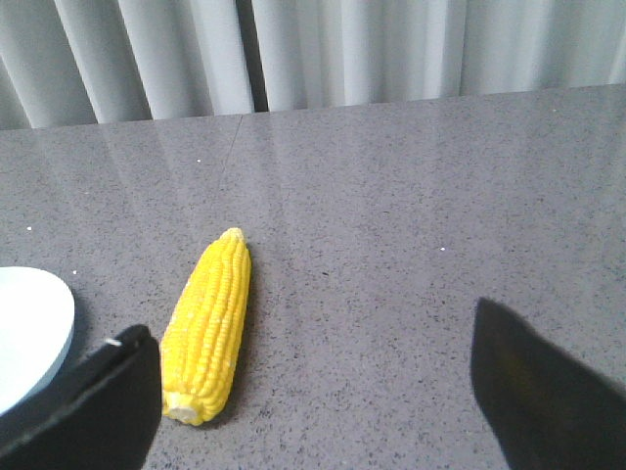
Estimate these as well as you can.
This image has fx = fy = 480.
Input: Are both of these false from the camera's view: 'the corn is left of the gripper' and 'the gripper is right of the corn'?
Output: no
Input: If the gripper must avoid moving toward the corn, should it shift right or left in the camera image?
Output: right
